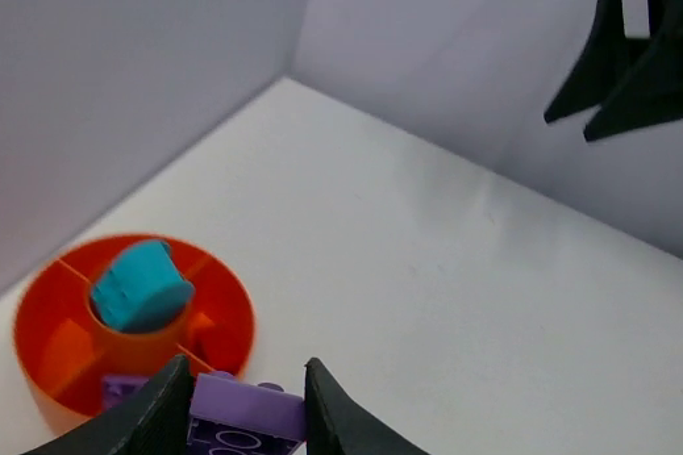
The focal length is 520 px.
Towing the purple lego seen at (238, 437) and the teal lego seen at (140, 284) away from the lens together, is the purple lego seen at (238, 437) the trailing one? yes
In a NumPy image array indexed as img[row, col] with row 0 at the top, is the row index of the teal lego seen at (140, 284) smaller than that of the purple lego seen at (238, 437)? yes
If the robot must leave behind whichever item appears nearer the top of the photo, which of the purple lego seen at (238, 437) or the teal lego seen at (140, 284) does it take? the purple lego
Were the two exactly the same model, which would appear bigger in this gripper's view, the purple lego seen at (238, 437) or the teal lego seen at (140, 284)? the purple lego
